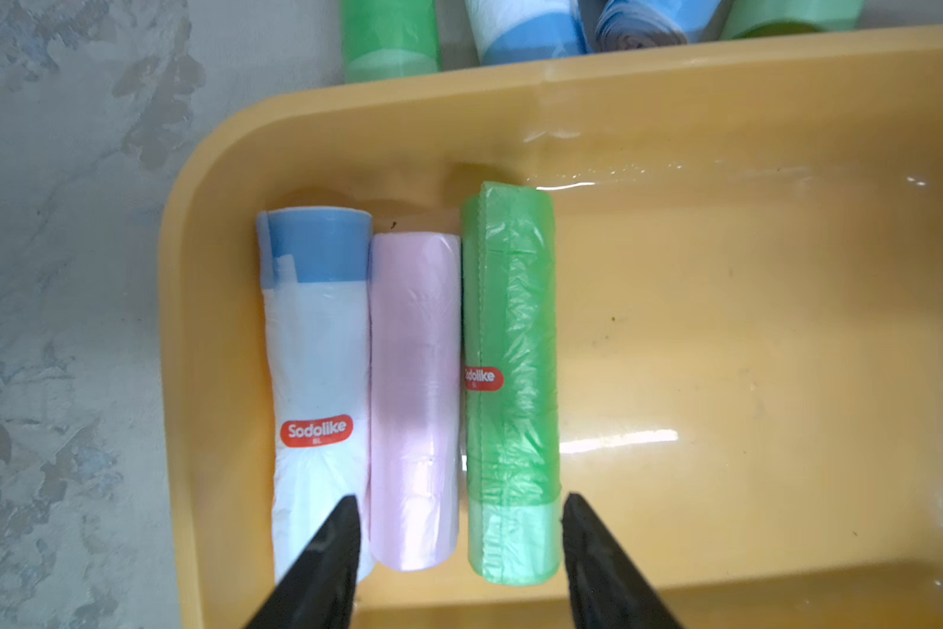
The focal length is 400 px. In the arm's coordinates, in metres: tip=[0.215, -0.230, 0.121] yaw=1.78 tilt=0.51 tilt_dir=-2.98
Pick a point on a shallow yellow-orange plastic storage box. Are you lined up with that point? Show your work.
Shallow yellow-orange plastic storage box: at (181, 373)
Where the gripper would land: (459, 421)
Gap right in the picture ≈ -0.092 m
Gap up in the picture ≈ 0.026 m
Picture right, in the arm's axes = (cos(yaw), sin(yaw)) = (cos(1.78), sin(1.78)) = (-0.208, 0.978)
Picture up, in the arm's axes = (-sin(yaw), cos(yaw)) = (-0.978, -0.208)
Move = gap right × picture right + gap up × picture up = -0.092 × (-0.208, 0.978) + 0.026 × (-0.978, -0.208) = (-0.006, -0.095) m
Goal = tip + move = (0.215, -0.230) + (-0.006, -0.095) = (0.209, -0.325) m
Distance to move = √((-0.006)² + (-0.095)²) = 0.095 m
Lined up (within 0.02 m)? 0.095 ≥ 0.02, so no
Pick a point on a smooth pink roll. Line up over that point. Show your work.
Smooth pink roll: at (414, 403)
Where the gripper would land: (459, 421)
Gap right in the picture ≈ -0.019 m
Gap up in the picture ≈ 0.008 m
Picture right, in the arm's axes = (cos(yaw), sin(yaw)) = (cos(1.78), sin(1.78)) = (-0.208, 0.978)
Picture up, in the arm's axes = (-sin(yaw), cos(yaw)) = (-0.978, -0.208)
Move = gap right × picture right + gap up × picture up = -0.019 × (-0.208, 0.978) + 0.008 × (-0.978, -0.208) = (-0.004, -0.020) m
Goal = tip + move = (0.215, -0.230) + (-0.004, -0.020) = (0.211, -0.250) m
Distance to move = √((-0.004)² + (-0.020)²) = 0.02040 m
Lined up already (within 0.02 m)? 0.02040 ≥ 0.02, so no
